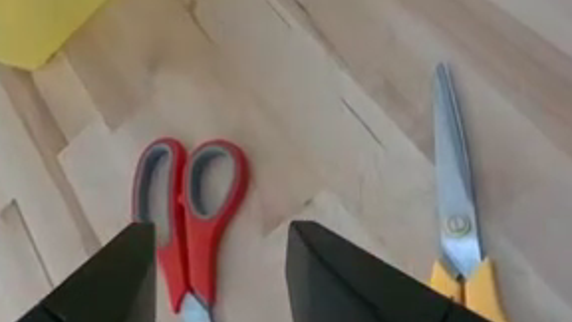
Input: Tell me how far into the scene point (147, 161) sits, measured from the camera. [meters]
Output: 0.384
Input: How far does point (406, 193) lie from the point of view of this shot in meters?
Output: 0.326
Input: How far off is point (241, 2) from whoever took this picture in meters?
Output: 0.393
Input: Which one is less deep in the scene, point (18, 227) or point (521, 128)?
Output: point (521, 128)
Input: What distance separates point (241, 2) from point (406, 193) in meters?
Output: 0.155
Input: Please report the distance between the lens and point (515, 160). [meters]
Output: 0.311
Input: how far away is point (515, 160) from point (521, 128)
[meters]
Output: 0.015
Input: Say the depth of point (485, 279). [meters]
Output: 0.296
